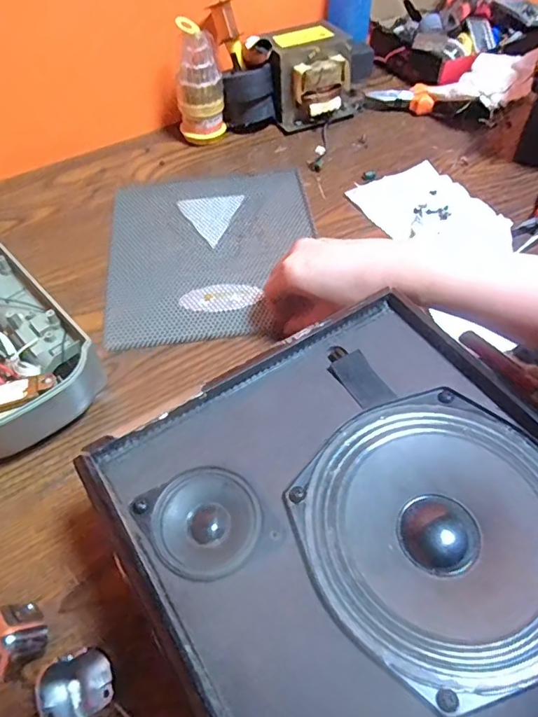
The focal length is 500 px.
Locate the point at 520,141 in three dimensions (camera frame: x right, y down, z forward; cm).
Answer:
(26.9, -23.2, 53.8)

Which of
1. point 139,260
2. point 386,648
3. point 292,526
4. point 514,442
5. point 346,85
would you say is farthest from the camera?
point 346,85

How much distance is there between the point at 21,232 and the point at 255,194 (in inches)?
8.96

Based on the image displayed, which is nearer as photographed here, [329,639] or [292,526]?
[329,639]

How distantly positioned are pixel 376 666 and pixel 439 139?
0.544 m

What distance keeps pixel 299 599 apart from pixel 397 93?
580mm

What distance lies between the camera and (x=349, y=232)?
483 mm

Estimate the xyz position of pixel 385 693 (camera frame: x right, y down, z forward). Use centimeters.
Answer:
(4.5, 12.9, 19.4)

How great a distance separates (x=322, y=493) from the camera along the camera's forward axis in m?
0.242

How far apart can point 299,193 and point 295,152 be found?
8.5 cm

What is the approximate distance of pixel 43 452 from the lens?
0.348 meters

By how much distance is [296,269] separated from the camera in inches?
13.61

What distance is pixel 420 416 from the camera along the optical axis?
264 mm

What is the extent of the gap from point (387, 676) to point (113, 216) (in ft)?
1.464

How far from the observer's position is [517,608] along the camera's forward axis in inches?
8.42

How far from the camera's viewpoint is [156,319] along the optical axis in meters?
0.418

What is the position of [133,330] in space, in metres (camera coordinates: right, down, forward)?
(-0.110, -0.023, 0.410)

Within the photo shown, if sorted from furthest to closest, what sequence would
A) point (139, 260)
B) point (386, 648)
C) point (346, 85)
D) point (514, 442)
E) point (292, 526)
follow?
point (346, 85), point (139, 260), point (514, 442), point (292, 526), point (386, 648)

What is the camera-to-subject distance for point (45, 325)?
0.363 meters

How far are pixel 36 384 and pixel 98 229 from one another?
0.208 meters

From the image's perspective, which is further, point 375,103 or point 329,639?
point 375,103

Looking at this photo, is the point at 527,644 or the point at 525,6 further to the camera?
the point at 525,6

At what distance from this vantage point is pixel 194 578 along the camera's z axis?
8.66 inches
